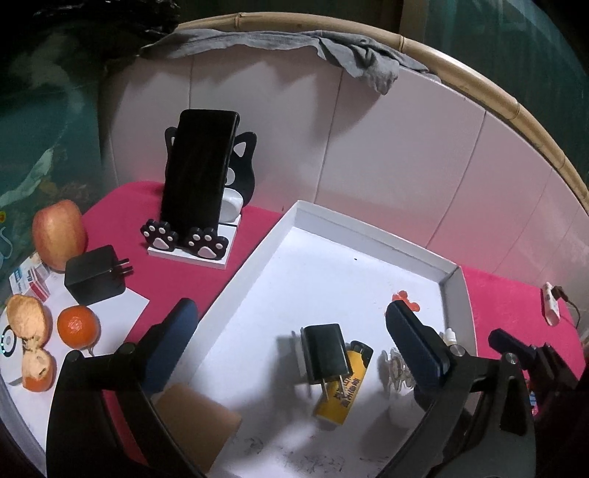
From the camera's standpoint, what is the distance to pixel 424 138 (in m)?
0.223

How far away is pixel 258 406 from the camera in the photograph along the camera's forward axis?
0.139m

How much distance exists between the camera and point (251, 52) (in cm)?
19.7

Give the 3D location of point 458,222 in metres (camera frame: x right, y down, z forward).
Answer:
(0.254, -0.028, 0.276)

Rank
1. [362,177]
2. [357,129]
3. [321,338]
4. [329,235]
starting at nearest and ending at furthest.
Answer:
[321,338]
[357,129]
[362,177]
[329,235]

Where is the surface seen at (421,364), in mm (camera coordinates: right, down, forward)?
(50, 48, 67)

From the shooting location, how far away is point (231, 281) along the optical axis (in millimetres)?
179

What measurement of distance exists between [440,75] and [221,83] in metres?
0.286

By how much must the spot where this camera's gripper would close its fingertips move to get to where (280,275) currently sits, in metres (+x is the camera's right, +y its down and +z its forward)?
(-0.011, 0.004, 0.113)

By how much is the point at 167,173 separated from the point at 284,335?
211 millimetres

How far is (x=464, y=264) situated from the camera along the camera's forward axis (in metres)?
0.315

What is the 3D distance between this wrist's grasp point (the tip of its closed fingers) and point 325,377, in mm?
62

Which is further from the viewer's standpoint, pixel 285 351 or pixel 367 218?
pixel 367 218

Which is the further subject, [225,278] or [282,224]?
[282,224]

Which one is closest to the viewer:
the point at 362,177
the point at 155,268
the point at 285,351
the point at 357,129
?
the point at 285,351

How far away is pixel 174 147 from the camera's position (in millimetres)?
217

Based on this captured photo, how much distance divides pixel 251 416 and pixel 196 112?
0.985 feet

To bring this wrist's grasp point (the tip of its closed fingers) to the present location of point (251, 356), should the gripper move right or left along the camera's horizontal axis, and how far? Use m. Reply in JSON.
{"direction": "left", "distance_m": 0.033}

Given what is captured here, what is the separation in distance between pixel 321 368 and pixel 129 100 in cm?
43.4

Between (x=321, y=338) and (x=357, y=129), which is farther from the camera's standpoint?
(x=357, y=129)

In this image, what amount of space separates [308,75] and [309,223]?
0.189m

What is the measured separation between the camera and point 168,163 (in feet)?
0.722

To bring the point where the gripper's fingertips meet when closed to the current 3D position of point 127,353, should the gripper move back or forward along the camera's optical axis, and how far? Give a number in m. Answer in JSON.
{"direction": "back", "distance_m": 0.071}

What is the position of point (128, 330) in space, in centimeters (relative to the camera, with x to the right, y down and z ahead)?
(-15.1, 8.3, 15.8)

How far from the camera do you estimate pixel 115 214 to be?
263 mm

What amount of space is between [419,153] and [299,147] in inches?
6.03

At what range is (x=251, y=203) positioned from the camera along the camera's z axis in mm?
327
